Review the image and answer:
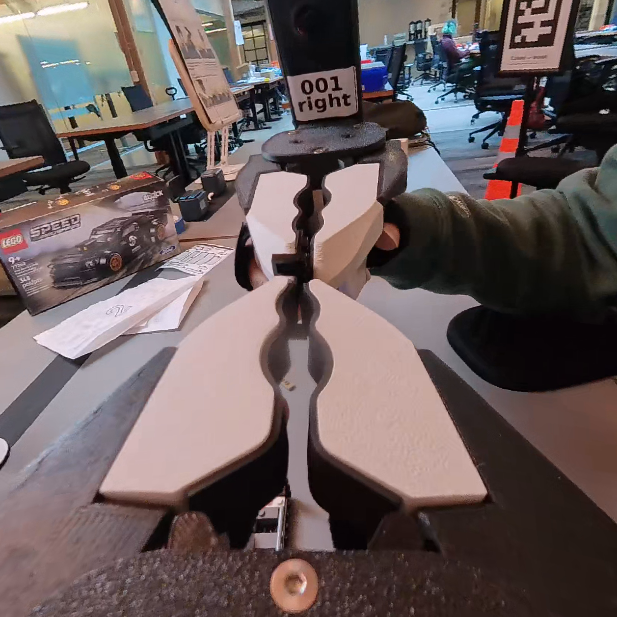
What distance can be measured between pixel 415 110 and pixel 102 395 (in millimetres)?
1270

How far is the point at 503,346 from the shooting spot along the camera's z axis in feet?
1.266

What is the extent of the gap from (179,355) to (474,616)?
71 millimetres

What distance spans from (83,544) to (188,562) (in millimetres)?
17

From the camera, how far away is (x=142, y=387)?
0.082m

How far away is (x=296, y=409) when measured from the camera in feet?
1.230

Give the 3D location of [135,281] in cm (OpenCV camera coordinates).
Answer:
(-29.6, -4.8, 66.9)

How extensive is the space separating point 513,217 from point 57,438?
0.469 metres

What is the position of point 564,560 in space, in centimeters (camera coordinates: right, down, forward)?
(3.6, 3.6, 5.6)

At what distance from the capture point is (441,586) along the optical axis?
0.160ft

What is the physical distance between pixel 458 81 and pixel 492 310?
5.422 meters

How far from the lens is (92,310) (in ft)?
1.908

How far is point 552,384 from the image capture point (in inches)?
14.12

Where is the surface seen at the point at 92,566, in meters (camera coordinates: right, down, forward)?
(-0.030, 0.035, 0.053)

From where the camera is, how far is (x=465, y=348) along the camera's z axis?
400 millimetres

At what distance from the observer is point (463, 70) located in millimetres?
4694

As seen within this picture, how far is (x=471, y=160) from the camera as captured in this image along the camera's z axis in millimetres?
3419

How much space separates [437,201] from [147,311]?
15.69 inches
